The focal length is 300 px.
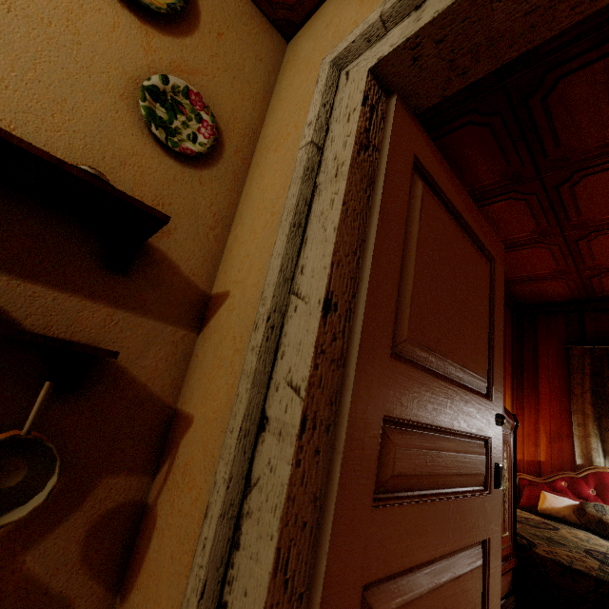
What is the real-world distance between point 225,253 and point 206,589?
1.03m

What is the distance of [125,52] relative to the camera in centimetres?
109

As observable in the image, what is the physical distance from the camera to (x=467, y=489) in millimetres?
1134

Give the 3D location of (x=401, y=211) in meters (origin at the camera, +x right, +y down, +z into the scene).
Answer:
(0.30, -0.28, 0.93)

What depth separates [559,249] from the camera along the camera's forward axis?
2875 mm

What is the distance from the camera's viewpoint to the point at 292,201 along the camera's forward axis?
0.91m

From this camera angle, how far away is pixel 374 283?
806 millimetres

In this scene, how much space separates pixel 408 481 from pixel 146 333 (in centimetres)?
95

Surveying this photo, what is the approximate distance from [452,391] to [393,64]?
107 cm

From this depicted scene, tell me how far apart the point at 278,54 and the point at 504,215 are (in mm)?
2160

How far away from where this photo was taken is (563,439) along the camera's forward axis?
3.45 m

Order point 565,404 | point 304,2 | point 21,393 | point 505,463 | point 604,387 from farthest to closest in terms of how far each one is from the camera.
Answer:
1. point 565,404
2. point 604,387
3. point 505,463
4. point 304,2
5. point 21,393

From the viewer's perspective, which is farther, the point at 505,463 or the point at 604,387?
the point at 604,387

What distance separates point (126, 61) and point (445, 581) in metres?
2.03

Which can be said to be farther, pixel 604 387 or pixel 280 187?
pixel 604 387

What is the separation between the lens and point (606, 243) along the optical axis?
266cm

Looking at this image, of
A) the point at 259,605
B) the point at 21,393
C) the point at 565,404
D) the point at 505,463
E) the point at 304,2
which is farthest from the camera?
the point at 565,404

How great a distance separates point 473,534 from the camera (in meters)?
1.09

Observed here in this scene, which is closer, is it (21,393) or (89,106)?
(21,393)

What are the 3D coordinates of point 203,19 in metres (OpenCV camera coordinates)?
(-0.44, -1.23, 1.31)

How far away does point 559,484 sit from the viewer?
10.6 feet

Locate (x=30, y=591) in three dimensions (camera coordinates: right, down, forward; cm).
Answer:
(-73, 77, 82)

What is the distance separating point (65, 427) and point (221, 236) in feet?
2.74
